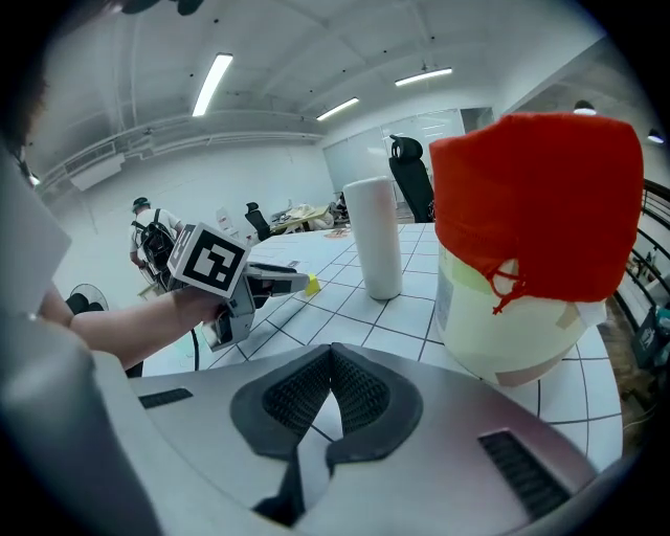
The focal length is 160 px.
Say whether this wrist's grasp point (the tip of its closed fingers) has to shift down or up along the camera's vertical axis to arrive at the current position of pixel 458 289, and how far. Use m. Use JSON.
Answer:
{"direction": "up", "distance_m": 0.033}

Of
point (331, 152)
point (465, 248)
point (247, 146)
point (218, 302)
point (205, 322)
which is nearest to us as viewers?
point (465, 248)

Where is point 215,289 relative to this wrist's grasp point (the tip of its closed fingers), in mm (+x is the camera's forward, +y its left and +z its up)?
(38, 119, 27)

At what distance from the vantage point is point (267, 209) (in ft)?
12.19

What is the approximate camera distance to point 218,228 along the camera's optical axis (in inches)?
114.06

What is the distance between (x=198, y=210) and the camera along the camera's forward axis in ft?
8.41

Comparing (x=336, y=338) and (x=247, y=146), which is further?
(x=247, y=146)

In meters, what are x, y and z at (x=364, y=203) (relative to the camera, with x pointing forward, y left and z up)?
(0.177, -0.037, 0.072)

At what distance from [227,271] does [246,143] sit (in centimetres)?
475.6

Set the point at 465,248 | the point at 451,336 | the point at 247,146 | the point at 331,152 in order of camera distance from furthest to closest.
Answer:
the point at 331,152 → the point at 247,146 → the point at 451,336 → the point at 465,248

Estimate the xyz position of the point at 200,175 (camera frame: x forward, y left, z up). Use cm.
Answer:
(248.3, 281.3, 189.3)

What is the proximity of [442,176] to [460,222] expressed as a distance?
0.119ft

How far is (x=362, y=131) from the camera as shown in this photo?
3773 mm

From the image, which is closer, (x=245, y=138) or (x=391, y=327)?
(x=391, y=327)

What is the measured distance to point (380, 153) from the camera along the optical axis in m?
3.88

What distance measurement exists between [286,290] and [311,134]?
222.30 inches

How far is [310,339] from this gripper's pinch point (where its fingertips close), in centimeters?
11.9

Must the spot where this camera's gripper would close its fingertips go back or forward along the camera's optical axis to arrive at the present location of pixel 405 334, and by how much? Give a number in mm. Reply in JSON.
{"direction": "forward", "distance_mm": 69}

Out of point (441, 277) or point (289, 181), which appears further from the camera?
point (289, 181)

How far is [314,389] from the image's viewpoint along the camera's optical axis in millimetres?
84

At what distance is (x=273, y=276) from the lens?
8.28 inches

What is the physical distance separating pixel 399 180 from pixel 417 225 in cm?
43.6

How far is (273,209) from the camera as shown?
3829 millimetres

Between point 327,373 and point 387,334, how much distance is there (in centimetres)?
11.5

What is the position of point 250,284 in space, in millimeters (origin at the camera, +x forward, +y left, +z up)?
(196, 111, -26)

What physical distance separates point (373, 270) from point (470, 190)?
16.0 centimetres

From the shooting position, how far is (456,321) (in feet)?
0.38
